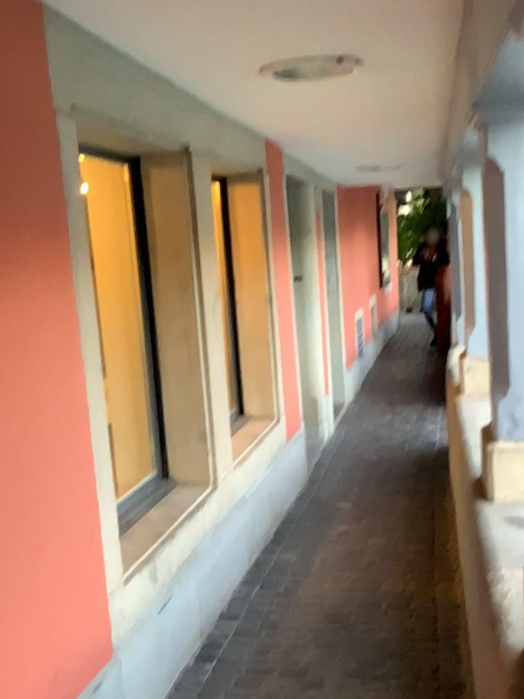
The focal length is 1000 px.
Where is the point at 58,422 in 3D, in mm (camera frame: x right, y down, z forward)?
(-540, 197, 2654)

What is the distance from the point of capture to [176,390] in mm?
4175

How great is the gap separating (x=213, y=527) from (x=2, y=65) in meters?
2.32

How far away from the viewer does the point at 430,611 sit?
3965 mm

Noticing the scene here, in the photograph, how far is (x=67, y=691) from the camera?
262 cm

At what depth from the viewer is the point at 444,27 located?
2.98m

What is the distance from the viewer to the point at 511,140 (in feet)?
9.10

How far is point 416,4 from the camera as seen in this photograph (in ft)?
8.97

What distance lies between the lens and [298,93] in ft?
13.1

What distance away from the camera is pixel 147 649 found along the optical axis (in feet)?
10.6

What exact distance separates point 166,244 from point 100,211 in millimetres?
528

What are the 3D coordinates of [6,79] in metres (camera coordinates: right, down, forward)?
(-0.61, -0.64, 2.44)

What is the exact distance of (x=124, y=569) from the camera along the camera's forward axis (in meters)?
3.33

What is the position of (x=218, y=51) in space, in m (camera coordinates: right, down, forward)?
(-0.14, -0.94, 3.24)

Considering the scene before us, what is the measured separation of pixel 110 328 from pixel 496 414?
4.77 feet
